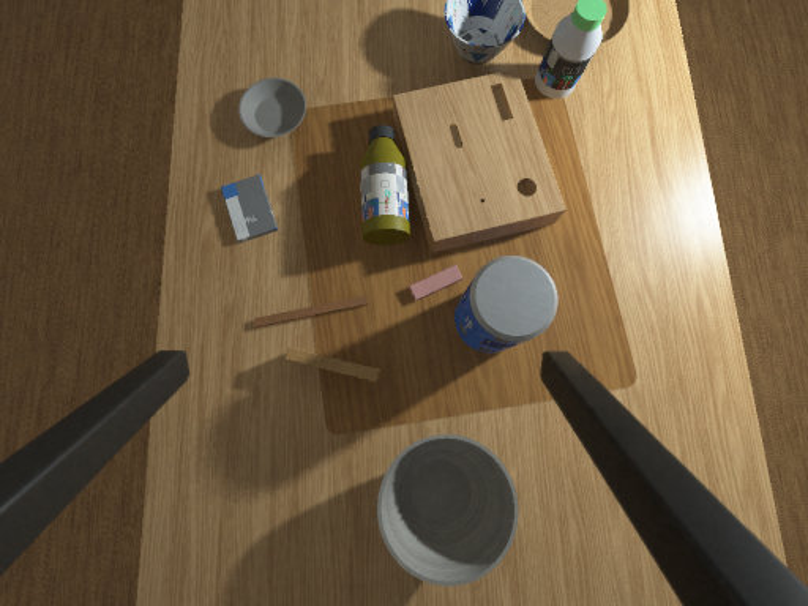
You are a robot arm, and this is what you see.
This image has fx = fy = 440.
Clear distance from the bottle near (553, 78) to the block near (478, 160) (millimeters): 35
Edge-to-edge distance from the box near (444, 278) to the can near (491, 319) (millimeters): 14
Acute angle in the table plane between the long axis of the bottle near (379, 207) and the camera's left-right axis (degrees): 87
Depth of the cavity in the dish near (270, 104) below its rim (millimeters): 13
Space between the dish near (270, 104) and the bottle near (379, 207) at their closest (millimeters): 80
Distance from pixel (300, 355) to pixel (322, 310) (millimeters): 57
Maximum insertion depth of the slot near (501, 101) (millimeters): 8
